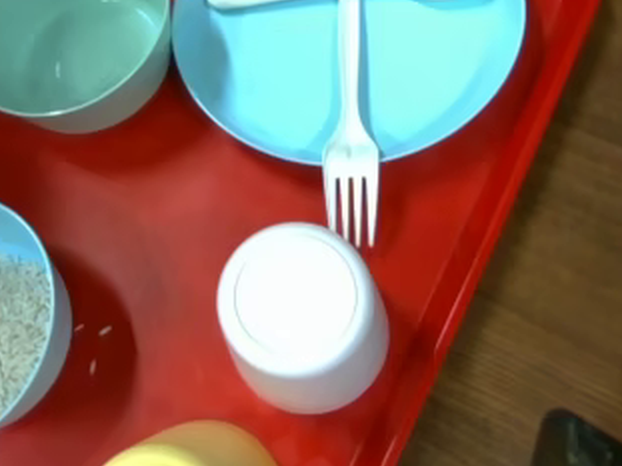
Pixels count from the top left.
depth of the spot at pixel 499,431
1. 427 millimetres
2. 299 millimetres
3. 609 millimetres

2. 299 millimetres

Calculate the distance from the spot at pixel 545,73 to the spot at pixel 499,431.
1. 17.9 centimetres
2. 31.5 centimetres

1. 17.9 centimetres

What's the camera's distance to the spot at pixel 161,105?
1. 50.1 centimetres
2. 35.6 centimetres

2. 35.6 centimetres

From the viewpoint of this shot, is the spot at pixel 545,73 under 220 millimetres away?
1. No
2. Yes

1. No

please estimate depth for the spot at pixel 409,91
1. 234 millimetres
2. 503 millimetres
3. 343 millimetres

3. 343 millimetres

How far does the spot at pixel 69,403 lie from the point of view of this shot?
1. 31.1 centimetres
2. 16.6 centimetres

1. 31.1 centimetres

